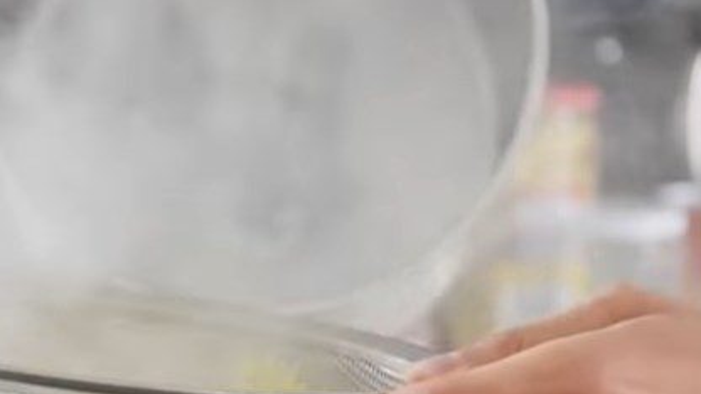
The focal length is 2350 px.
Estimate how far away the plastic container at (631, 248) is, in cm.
182.3
